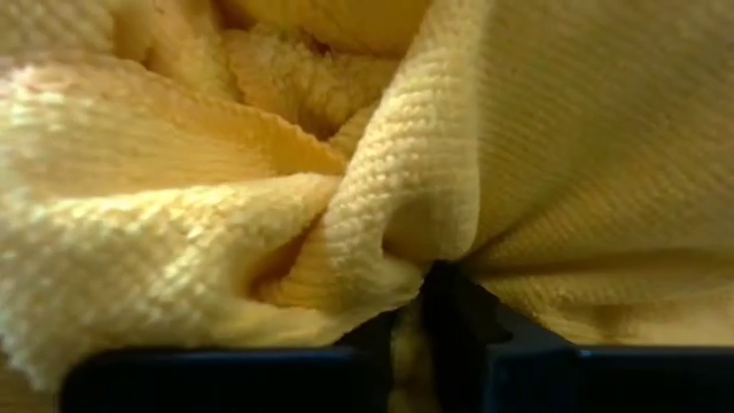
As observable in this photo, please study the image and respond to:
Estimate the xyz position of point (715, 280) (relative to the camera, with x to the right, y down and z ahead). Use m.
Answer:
(0.084, 0.018, 0.090)

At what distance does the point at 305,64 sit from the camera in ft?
0.317

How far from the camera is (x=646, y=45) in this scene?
0.229 ft

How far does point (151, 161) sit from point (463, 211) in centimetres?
6.1

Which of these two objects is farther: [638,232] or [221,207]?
[638,232]

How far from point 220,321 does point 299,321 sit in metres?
0.013

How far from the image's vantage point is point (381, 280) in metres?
0.070

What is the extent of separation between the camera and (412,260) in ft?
0.257

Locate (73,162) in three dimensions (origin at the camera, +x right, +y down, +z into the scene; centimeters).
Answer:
(-5.0, -0.8, 6.1)

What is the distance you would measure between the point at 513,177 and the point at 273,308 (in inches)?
2.29

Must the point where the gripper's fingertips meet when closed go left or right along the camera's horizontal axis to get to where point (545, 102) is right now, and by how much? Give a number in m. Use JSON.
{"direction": "right", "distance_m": 0.025}

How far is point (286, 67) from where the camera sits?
0.097 metres

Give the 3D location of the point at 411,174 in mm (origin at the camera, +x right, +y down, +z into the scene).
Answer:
(7, -6, 68)

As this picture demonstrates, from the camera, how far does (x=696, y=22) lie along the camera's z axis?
0.220 ft

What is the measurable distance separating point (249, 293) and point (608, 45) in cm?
8.1

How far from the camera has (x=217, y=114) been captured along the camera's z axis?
0.084 metres

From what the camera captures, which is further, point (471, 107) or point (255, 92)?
point (255, 92)

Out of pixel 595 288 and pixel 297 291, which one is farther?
pixel 595 288

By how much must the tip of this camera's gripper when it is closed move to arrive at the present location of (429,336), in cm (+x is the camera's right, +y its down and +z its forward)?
(0.3, 1.2, -2.1)

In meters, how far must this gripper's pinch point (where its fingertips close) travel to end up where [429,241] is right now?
0.036

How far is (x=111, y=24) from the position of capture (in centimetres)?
7.2

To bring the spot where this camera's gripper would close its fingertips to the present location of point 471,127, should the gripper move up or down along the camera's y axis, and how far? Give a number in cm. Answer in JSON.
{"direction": "up", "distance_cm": 3.4}

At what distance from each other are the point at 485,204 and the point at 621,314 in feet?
0.163

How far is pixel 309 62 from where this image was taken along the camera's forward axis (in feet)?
0.317

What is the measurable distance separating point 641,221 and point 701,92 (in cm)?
2.8
